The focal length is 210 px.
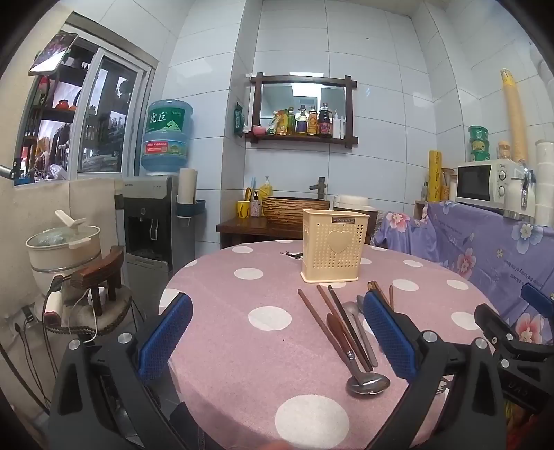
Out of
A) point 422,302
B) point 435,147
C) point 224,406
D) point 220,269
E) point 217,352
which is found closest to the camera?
point 224,406

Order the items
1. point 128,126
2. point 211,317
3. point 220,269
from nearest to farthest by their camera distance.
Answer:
1. point 211,317
2. point 220,269
3. point 128,126

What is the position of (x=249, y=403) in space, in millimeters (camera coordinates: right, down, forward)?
(-28, 166, 156)

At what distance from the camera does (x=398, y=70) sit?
111.5 cm

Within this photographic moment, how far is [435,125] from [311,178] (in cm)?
114.3

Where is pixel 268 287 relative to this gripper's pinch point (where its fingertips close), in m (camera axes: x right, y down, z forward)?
(-0.019, 0.077, 0.296)

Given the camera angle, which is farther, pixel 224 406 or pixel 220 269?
pixel 220 269

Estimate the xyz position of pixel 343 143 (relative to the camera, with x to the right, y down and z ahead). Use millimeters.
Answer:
(444, -595, 1291)

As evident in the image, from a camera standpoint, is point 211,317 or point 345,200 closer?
point 211,317

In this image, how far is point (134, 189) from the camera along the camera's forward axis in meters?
0.855

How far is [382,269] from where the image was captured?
1.750ft

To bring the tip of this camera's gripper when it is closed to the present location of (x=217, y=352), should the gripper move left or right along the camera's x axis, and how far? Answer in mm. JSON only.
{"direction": "left", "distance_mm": 74}

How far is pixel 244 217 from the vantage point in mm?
1331

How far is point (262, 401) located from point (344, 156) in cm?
145.1

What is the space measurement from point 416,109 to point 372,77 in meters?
0.421

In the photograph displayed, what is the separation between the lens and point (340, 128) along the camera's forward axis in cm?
124.5

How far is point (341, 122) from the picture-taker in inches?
48.97

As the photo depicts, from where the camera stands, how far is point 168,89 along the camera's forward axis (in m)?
1.016

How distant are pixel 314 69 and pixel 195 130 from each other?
3.266 ft

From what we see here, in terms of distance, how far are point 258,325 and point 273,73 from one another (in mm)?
1663

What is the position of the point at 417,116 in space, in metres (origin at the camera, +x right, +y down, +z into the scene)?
(1.071, -0.893, 1.187)

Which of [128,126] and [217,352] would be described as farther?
[128,126]

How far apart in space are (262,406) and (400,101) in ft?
5.954

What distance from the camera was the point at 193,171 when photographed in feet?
2.924

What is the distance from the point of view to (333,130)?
1.245 metres

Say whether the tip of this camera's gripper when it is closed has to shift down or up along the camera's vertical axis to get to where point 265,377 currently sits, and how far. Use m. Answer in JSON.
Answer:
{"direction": "down", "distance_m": 0.124}

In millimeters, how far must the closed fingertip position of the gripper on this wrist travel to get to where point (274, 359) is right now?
150
